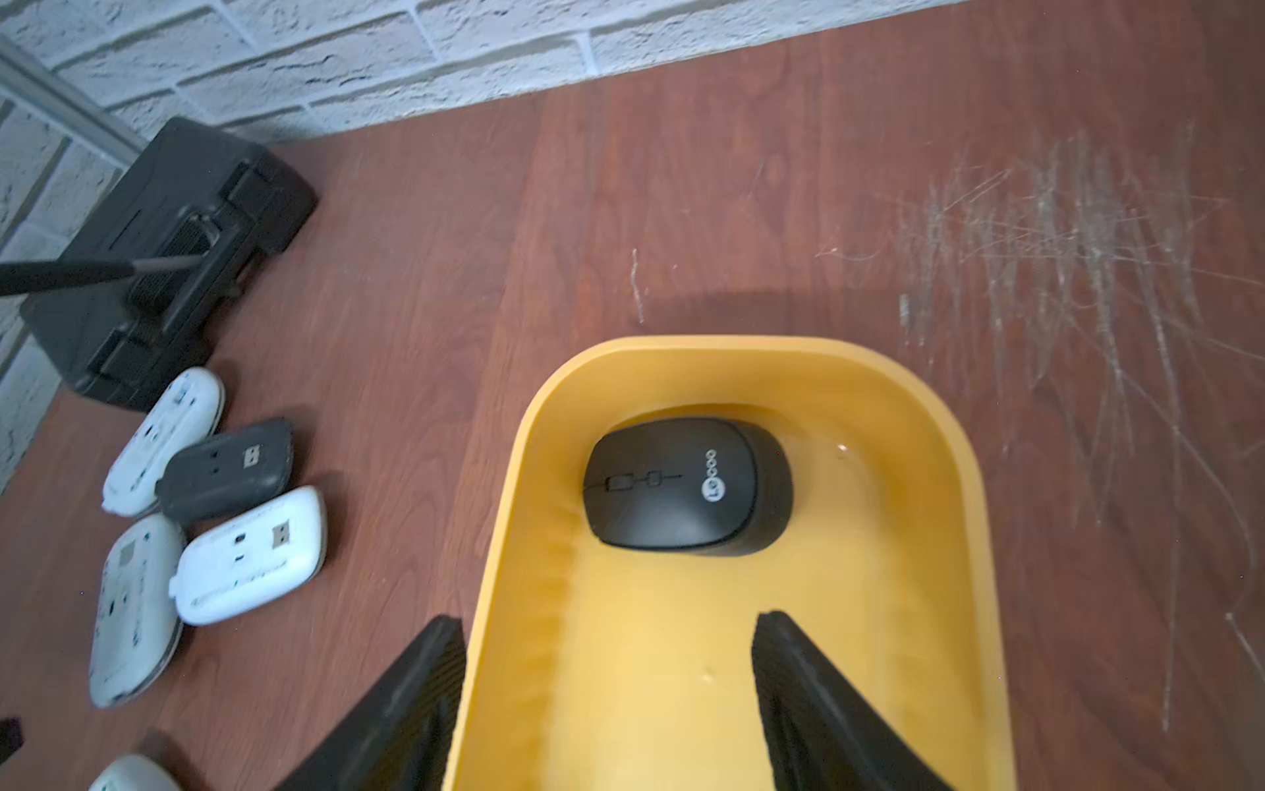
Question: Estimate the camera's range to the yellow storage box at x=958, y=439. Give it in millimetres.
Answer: 140 mm, roughly.

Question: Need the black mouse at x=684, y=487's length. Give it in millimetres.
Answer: Looks like 96 mm.

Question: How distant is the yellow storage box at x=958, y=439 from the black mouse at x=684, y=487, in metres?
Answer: It's about 0.098 m.

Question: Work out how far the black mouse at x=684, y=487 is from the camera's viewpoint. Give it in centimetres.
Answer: The black mouse at x=684, y=487 sits about 19.3 cm away.

